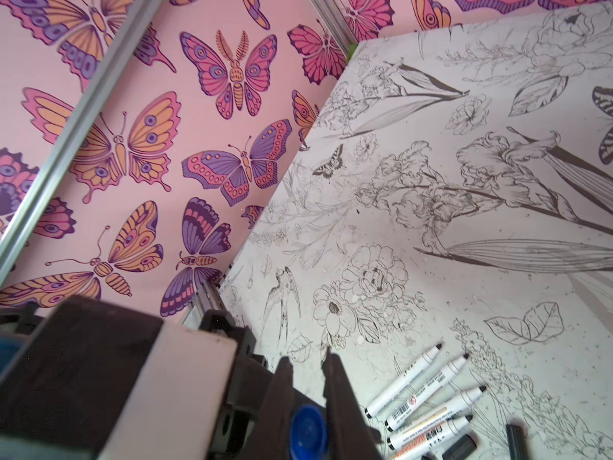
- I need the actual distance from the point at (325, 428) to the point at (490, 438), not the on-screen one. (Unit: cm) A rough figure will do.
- Roughly 28 centimetres.
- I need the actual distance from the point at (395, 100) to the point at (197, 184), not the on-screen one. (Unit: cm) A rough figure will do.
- Roughly 47 centimetres.
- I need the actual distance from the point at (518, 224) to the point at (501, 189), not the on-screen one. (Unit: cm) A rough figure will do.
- Roughly 5 centimetres.
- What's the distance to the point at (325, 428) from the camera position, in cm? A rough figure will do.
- Roughly 8 centimetres.
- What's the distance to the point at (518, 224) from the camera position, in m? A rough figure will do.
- Roughly 0.30 metres.
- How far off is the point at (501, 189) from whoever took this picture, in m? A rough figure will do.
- Roughly 0.33 metres.
